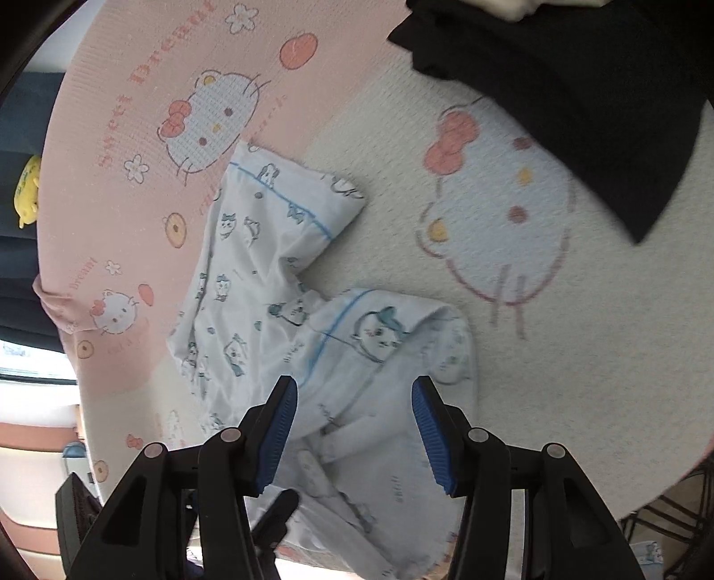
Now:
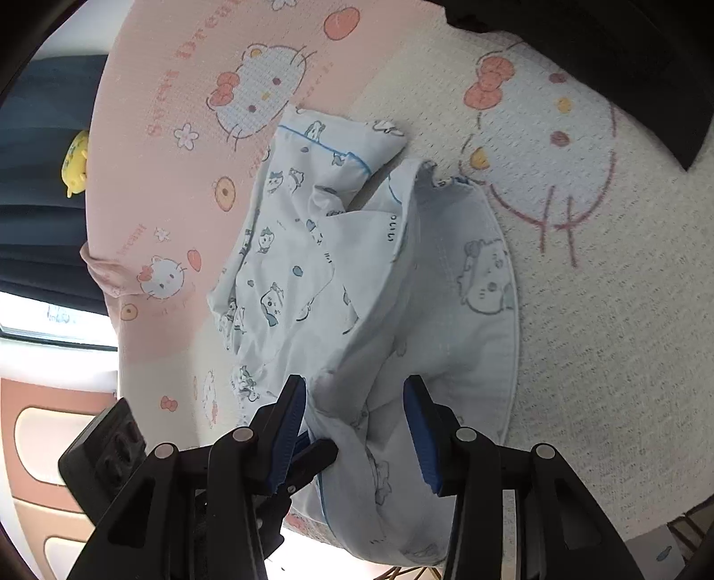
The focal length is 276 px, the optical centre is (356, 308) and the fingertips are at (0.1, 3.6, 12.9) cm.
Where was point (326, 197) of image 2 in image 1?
[288, 260]
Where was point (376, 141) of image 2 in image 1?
[337, 204]
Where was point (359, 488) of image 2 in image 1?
[344, 521]
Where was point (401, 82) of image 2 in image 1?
[359, 132]
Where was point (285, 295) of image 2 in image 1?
[249, 348]
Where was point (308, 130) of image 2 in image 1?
[261, 173]
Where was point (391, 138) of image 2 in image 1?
[351, 201]
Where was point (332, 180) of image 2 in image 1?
[295, 248]
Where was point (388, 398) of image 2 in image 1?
[354, 449]
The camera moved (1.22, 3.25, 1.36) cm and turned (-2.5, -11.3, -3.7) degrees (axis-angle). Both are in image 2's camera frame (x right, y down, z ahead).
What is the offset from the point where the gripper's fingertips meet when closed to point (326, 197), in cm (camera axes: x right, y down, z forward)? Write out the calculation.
Match in image 1: (288, 260)
Lens distortion: too large to triangulate
Depth by eye ≈ 17.2 cm
Right of the camera ≈ -2.0 cm
Down from the camera ≈ -7.4 cm
Offset = (right, down, depth) − fingertips = (-2.0, -7.4, 17.2) − (0.1, 3.6, 12.9) = (-2.1, -11.0, 4.3) cm
Would closing now pinch that exact spot? no
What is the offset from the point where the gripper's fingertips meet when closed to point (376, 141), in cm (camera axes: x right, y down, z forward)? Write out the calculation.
Match in image 1: (337, 204)
Lens distortion: too large to triangulate
Depth by eye ≈ 15.7 cm
Right of the camera ≈ 1.3 cm
Down from the camera ≈ -11.0 cm
Offset = (right, down, depth) − fingertips = (1.3, -11.0, 15.7) − (0.1, 3.6, 12.9) = (1.2, -14.6, 2.8) cm
Would closing now pinch that exact spot? no
